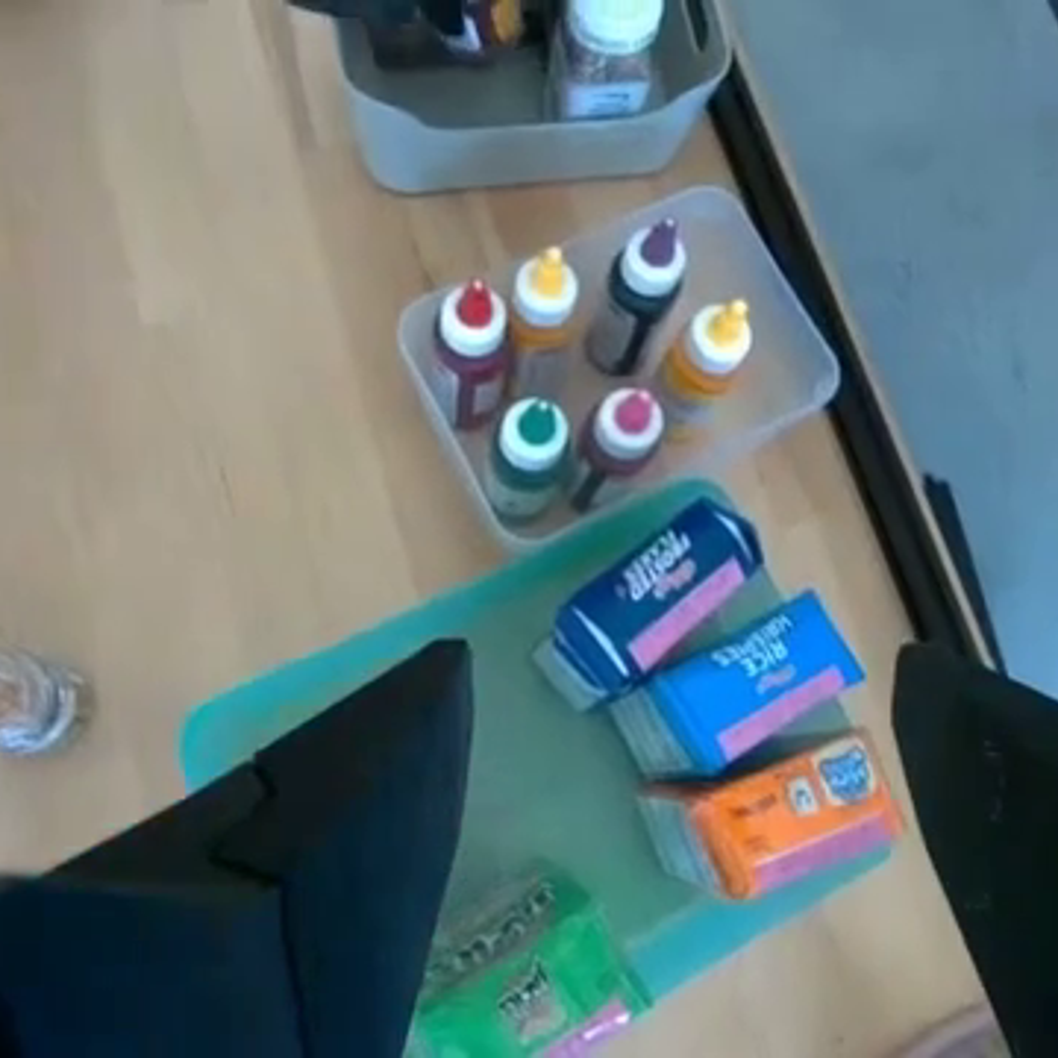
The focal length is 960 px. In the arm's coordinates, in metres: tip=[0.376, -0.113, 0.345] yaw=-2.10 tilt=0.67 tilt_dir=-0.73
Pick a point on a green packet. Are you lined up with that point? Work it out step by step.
Green packet: at (521, 956)
Spot straight below the gripper: (502, 781)
Offset right in the image ≈ 0.002 m
Offset up in the image ≈ -0.060 m
Image right, in the arm's axes = (cos(yaw), sin(yaw)) = (cos(-2.10), sin(-2.10)) = (-0.505, -0.863)
Image up, in the arm's axes = (-sin(yaw), cos(yaw)) = (0.863, -0.505)
Move = offset right * image right + offset up * image up = 0.002 * (-0.505, -0.863) + (-0.060) * (0.863, -0.505) = (-0.053, 0.029) m
New position = tip + move = (0.376, -0.113) + (-0.053, 0.029) = (0.323, -0.084) m
Length of the move = sqrt((-0.053)^2 + 0.029^2) = 0.060 m
Lined up (within 0.02 m)? 0.060 >= 0.02, so no
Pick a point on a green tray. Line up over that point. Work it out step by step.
Green tray: at (515, 727)
Spot straight below the gripper: (502, 781)
Offset right in the image ≈ 0.005 m
Offset up in the image ≈ 0.025 m
Image right, in the arm's axes = (cos(yaw), sin(yaw)) = (cos(-2.10), sin(-2.10)) = (-0.505, -0.863)
Image up, in the arm's axes = (-sin(yaw), cos(yaw)) = (0.863, -0.505)
Move = offset right * image right + offset up * image up = 0.005 * (-0.505, -0.863) + 0.025 * (0.863, -0.505) = (0.019, -0.017) m
New position = tip + move = (0.376, -0.113) + (0.019, -0.017) = (0.395, -0.130) m
Length of the move = sqrt(0.019^2 + (-0.017)^2) = 0.025 m
Lined up already (within 0.02 m)? 0.025 >= 0.02, so no
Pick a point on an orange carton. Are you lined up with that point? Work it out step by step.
Orange carton: at (780, 809)
Spot straight below the gripper: (502, 781)
Offset right in the image ≈ 0.092 m
Offset up in the image ≈ -0.012 m
Image right, in the arm's axes = (cos(yaw), sin(yaw)) = (cos(-2.10), sin(-2.10)) = (-0.505, -0.863)
Image up, in the arm's axes = (-sin(yaw), cos(yaw)) = (0.863, -0.505)
Move = offset right * image right + offset up * image up = 0.092 * (-0.505, -0.863) + (-0.012) * (0.863, -0.505) = (-0.057, -0.073) m
New position = tip + move = (0.376, -0.113) + (-0.057, -0.073) = (0.319, -0.186) m
Length of the move = sqrt((-0.057)^2 + (-0.073)^2) = 0.093 m
Lined up (within 0.02 m)? 0.093 >= 0.02, so no
